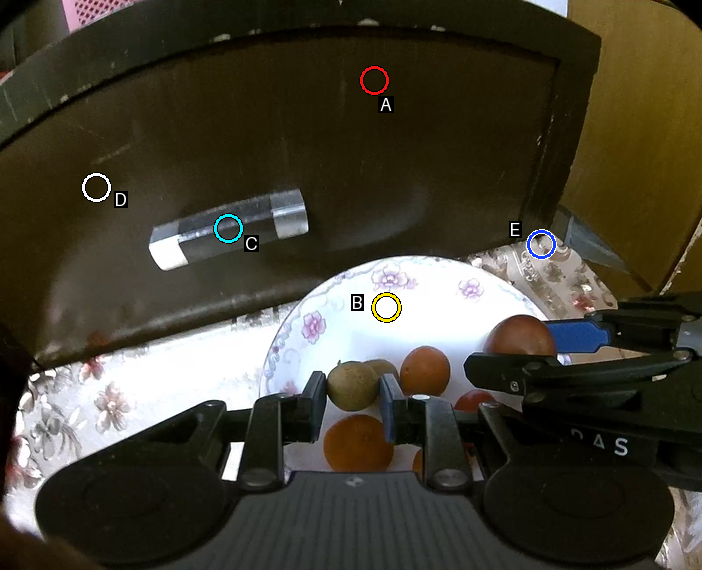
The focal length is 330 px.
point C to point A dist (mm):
109
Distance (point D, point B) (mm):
199
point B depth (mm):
224
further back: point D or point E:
point E
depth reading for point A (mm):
140
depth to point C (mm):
160
